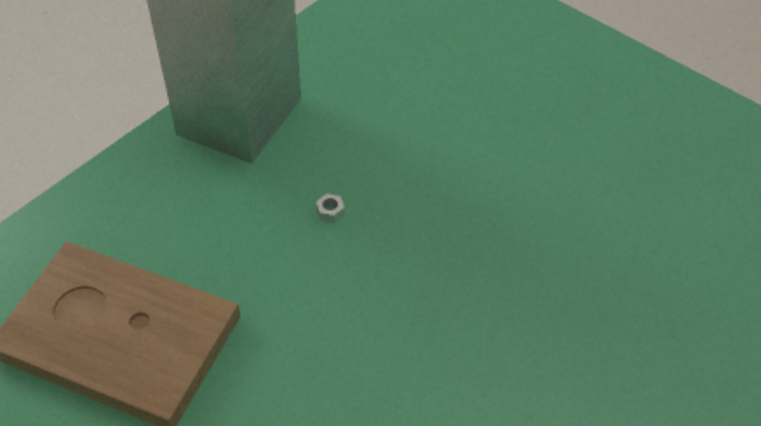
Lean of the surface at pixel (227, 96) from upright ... 0 degrees
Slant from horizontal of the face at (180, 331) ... 0 degrees
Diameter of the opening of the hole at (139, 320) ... 14 mm
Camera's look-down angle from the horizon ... 51 degrees
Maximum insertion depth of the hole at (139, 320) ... 5 mm
